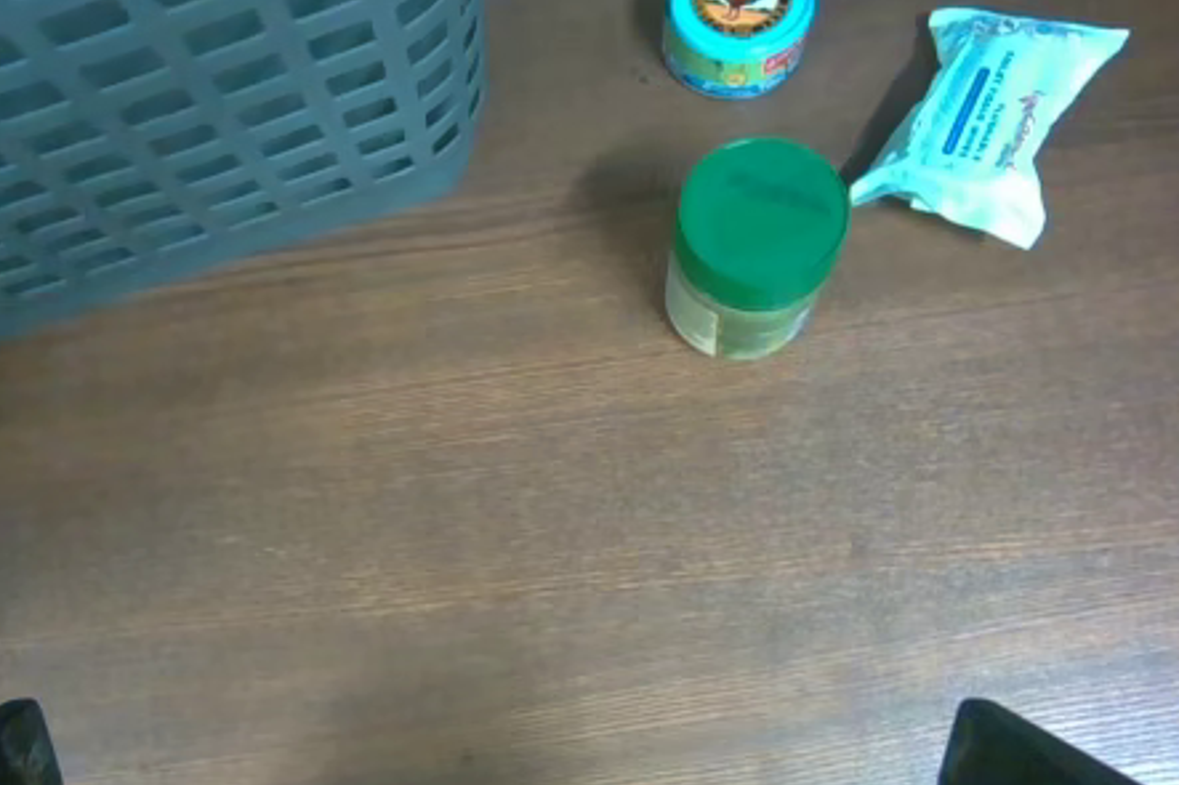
<question>If this photo were flipped upside down, would the white-green packet seen at column 1023, row 62 appear above the green-lidded jar?</question>
<answer>no</answer>
<question>If the green-lidded jar drifted to the left in the image and the white-green packet seen at column 1023, row 62 didn't move, would the two get closer horizontally?</question>
<answer>no</answer>
<question>Which has fewer pixel columns between it and the image's left edge: the white-green packet seen at column 1023, row 62 or the green-lidded jar?</question>
<answer>the green-lidded jar</answer>
